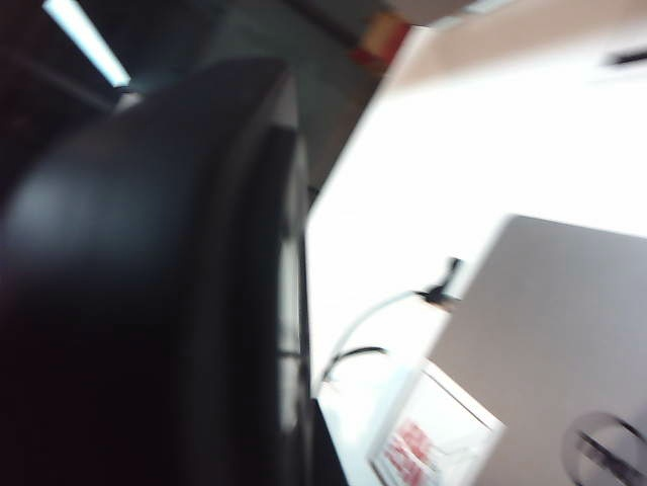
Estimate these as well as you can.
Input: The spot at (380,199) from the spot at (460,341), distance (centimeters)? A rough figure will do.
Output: The 3D distance between the spot at (380,199) and the spot at (460,341) comes to 34 centimeters.
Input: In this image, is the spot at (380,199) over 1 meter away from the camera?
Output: no
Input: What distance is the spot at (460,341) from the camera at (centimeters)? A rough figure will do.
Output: The camera sees the spot at (460,341) at a depth of 34 centimeters.
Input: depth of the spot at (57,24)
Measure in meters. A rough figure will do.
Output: The camera sees the spot at (57,24) at a depth of 2.81 meters.
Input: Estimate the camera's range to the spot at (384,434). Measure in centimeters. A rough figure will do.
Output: Relative to the camera, the spot at (384,434) sits at a depth of 37 centimeters.
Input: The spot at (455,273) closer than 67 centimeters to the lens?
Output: yes
